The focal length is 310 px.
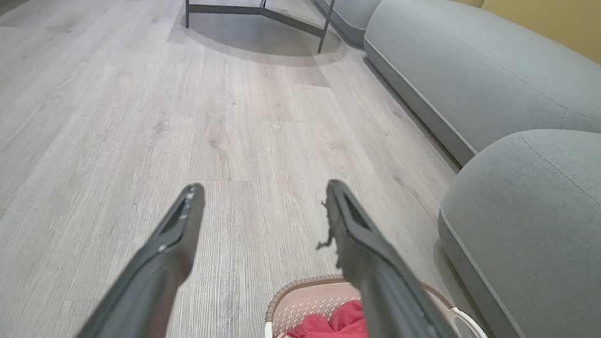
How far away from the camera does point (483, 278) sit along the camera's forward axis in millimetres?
589

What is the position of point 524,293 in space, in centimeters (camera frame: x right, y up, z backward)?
(35.5, -19.8, -51.9)

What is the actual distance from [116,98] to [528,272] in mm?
1129

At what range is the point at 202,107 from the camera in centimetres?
101.4

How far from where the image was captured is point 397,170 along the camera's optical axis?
98.6cm

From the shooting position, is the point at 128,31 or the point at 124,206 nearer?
the point at 124,206

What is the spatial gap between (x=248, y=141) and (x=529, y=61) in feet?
2.77

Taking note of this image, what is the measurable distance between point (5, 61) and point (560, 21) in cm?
220.7

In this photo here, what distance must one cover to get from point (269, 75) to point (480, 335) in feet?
3.71

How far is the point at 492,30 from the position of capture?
1104mm

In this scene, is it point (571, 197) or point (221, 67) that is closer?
point (571, 197)

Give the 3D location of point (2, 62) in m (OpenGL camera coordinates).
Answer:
(-1.061, 0.377, -0.956)

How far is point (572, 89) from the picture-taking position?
0.80 meters

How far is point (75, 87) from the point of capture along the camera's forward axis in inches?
37.12

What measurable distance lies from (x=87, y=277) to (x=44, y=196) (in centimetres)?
24.5

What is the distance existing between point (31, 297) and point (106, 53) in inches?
39.98

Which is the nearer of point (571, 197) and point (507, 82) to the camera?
point (571, 197)

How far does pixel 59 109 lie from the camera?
847mm

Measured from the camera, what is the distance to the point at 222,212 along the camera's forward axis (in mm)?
713

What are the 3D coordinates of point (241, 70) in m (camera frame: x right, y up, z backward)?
(-0.256, 0.424, -1.282)

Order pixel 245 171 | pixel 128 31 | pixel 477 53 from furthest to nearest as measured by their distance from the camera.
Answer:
pixel 128 31
pixel 477 53
pixel 245 171

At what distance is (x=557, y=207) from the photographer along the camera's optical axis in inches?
19.38

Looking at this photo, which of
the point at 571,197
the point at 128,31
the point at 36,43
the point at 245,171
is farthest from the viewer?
the point at 128,31
